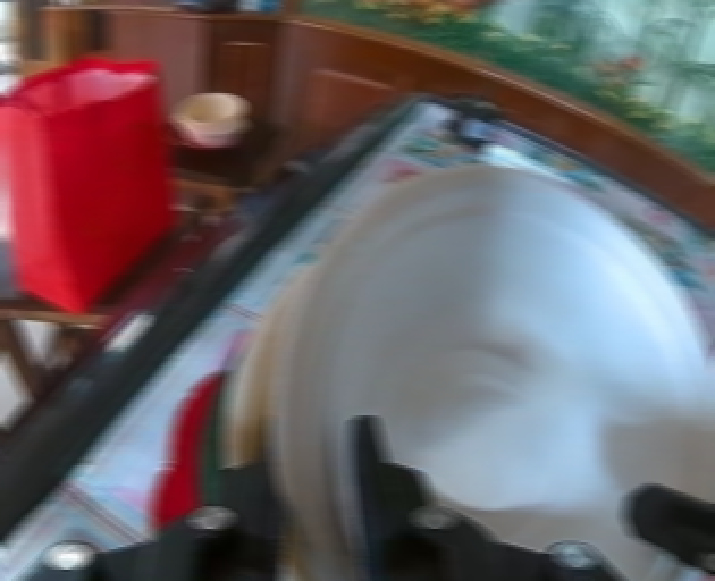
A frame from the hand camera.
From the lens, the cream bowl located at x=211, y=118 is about 38.6 inches away.
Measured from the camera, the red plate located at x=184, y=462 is 5.8 inches away.
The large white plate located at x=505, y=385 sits 6.3 inches from the camera.
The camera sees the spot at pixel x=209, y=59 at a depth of 49.7 inches.
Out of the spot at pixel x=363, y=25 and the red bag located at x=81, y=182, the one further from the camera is the spot at pixel x=363, y=25.
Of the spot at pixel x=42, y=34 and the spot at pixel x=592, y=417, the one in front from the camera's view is the spot at pixel x=592, y=417.
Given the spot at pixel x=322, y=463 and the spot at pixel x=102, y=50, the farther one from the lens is the spot at pixel x=102, y=50.
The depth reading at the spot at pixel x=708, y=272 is 20.0 inches.
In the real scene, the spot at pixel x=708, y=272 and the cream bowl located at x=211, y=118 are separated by 39.8 inches, point to point.
